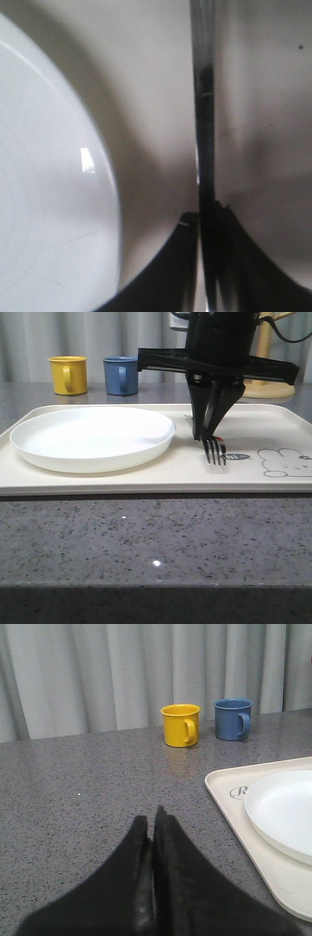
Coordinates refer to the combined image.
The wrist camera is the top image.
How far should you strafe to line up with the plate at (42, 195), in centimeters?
Best guess: 7.0 centimeters to the left.
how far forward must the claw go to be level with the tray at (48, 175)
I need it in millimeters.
Approximately 22 millimeters.
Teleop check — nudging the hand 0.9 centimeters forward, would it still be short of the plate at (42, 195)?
yes
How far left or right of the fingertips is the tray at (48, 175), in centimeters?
For the tray at (48, 175): 6.6 centimeters to the left.
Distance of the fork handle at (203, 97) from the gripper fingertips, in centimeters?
Estimated at 5.1 centimeters.
